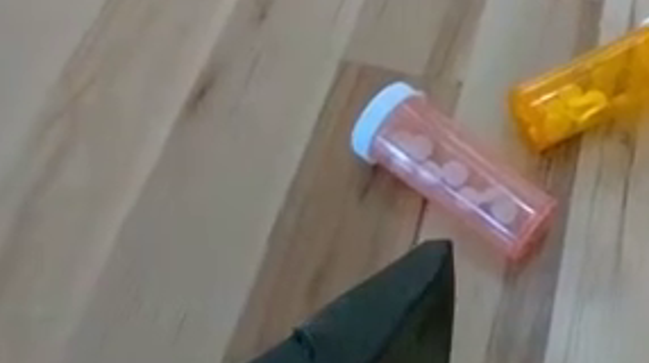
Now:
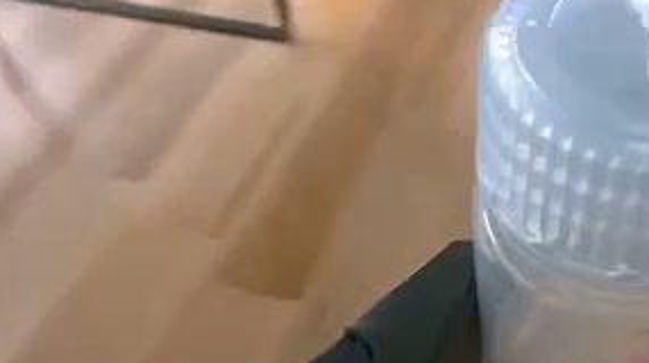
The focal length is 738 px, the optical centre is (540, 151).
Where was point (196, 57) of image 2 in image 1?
out of view
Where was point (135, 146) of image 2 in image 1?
out of view
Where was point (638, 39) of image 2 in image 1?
out of view
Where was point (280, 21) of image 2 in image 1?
out of view
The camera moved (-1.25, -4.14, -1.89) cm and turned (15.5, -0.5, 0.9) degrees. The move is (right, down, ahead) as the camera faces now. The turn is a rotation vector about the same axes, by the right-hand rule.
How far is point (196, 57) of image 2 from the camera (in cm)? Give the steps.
In image 1: out of view, so can't triangulate
Estimated depth ≈ 39.8 cm
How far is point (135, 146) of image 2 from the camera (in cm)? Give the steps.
In image 1: out of view, so can't triangulate
Estimated depth ≈ 34.8 cm
